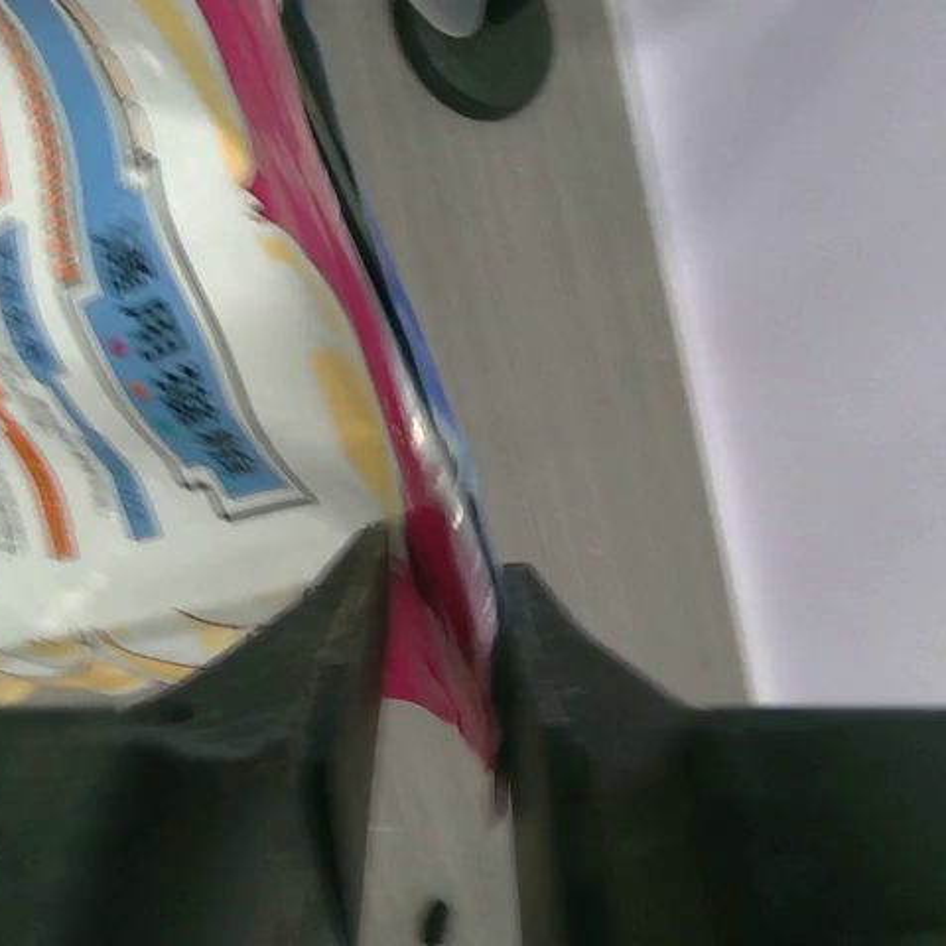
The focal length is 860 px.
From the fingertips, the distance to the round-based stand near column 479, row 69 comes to forty-three centimetres.
